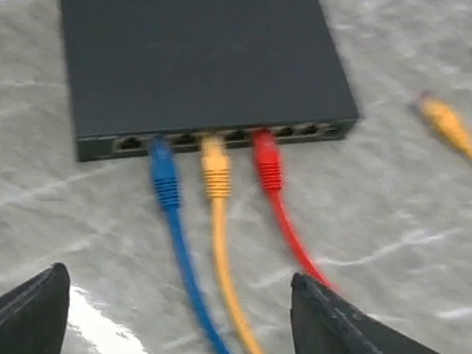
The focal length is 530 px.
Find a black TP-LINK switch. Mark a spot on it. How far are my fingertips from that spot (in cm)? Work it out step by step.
Where the fingertips would meet: pixel (178, 283), depth: about 14.9 cm
Black TP-LINK switch: pixel (179, 62), depth: about 28.6 cm
Forward = object depth - fingertip depth = 28.6 - 14.9 = 13.7 cm
Right of the fingertips: about -0.5 cm
Down from the fingertips: about -10.4 cm
Total distance = sqrt(forward^2 + right^2 + down^2) = sqrt(13.7^2 + (-0.5)^2 + (-10.4)^2) = 17.2 cm
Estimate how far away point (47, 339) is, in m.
0.131
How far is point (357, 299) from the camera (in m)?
0.277
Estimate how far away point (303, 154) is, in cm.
30.7
